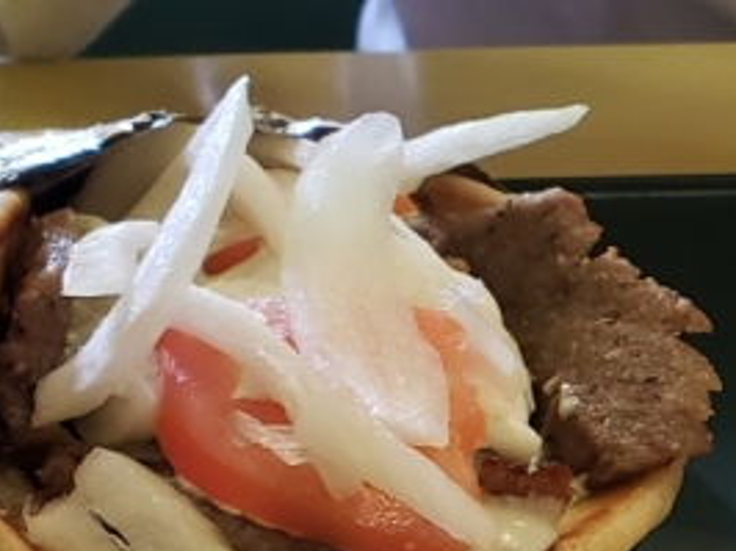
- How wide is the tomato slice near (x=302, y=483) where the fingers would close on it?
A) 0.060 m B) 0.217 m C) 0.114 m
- A
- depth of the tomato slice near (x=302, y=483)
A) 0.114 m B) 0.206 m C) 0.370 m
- C
